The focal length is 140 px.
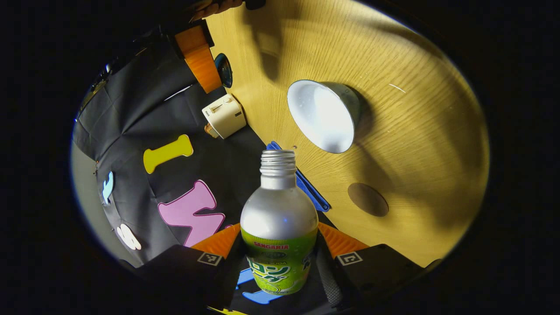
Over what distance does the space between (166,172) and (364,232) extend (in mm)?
839

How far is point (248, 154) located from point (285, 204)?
20.56 inches

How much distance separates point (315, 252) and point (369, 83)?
0.614 ft

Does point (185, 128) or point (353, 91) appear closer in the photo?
point (353, 91)

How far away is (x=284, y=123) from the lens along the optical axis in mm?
345

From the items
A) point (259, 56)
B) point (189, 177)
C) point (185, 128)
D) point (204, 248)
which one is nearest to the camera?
point (204, 248)

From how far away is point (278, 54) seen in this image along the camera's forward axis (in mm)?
161

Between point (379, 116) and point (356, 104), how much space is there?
35 millimetres

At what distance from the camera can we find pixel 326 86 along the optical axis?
92 mm

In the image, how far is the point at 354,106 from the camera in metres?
0.107

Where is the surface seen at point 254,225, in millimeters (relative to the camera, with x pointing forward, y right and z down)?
(87, -17, 52)

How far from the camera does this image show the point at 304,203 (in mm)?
97

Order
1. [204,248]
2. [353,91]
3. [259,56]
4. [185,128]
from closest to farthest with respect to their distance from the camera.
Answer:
[204,248] < [353,91] < [259,56] < [185,128]

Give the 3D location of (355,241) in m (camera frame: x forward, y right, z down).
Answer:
(0.082, 0.062, 0.075)

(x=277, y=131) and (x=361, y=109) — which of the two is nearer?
(x=361, y=109)

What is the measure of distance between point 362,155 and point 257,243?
19.2 centimetres

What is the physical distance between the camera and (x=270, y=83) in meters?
0.250

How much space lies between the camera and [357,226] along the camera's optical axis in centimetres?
37.7

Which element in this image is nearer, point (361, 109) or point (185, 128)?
point (361, 109)

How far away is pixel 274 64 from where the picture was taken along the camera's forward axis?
19.0cm

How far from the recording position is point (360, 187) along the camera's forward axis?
24.0 centimetres

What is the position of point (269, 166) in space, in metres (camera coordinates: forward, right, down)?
(0.098, -0.007, 0.005)

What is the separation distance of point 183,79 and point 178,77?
0.038 meters
